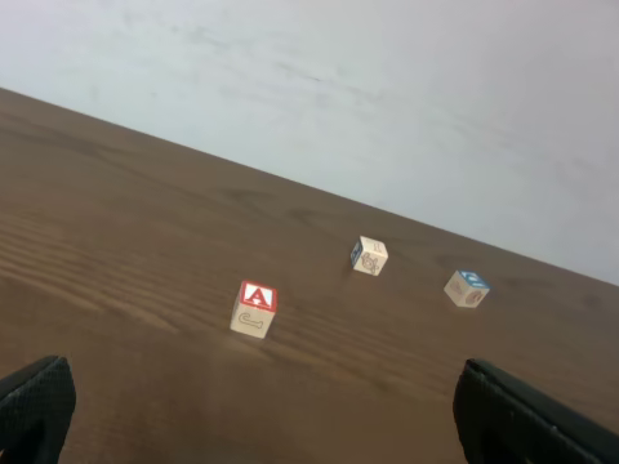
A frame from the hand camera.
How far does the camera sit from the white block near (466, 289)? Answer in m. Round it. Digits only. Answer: 0.47
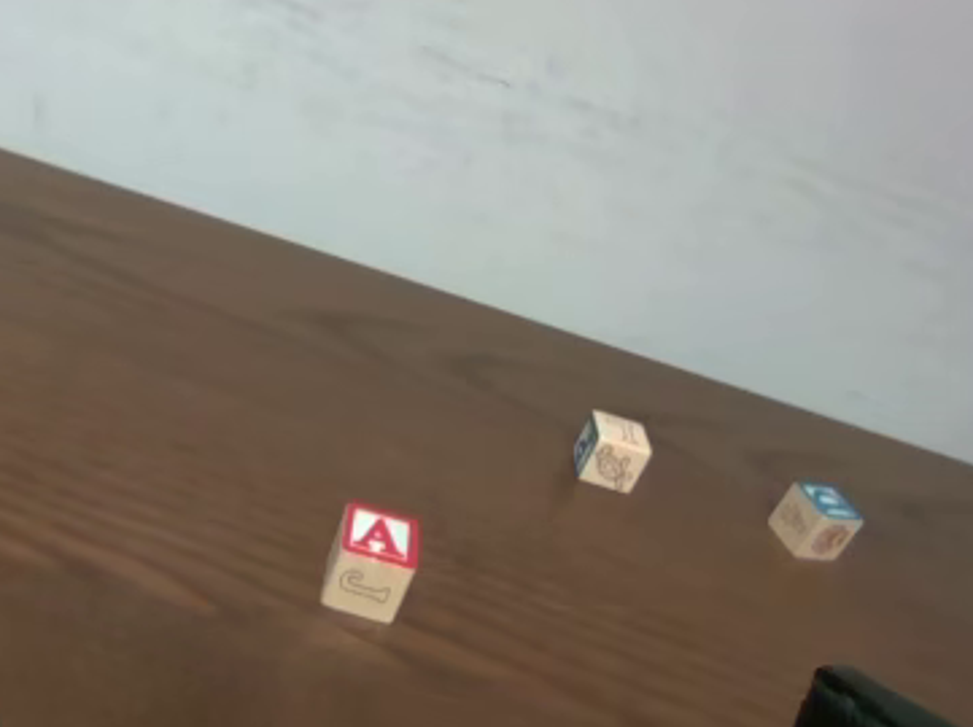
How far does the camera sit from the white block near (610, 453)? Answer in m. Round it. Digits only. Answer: 0.46
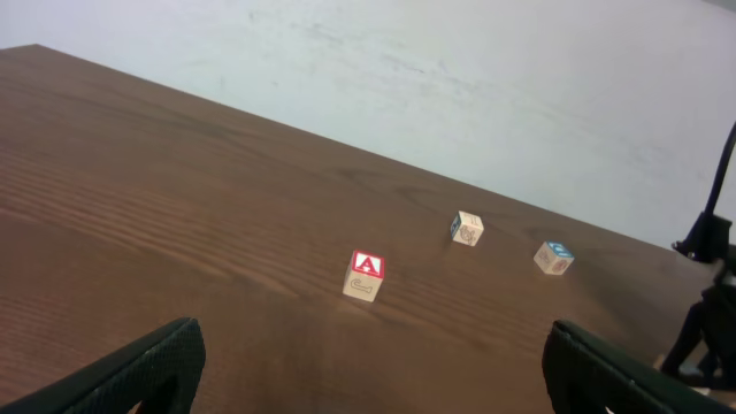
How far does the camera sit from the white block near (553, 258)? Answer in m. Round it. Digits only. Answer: 0.46
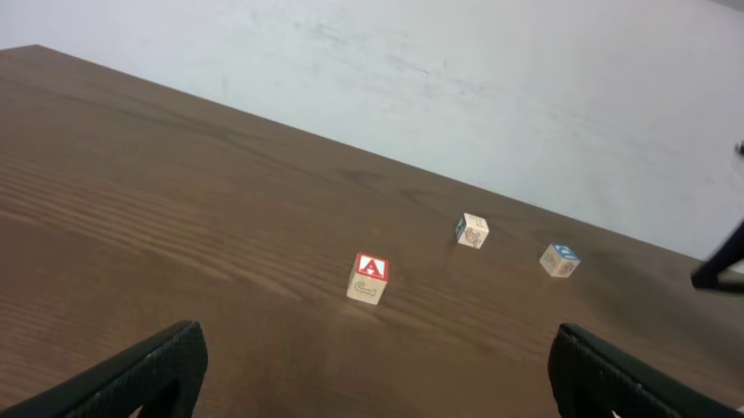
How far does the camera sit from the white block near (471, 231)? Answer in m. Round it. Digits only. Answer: 0.46
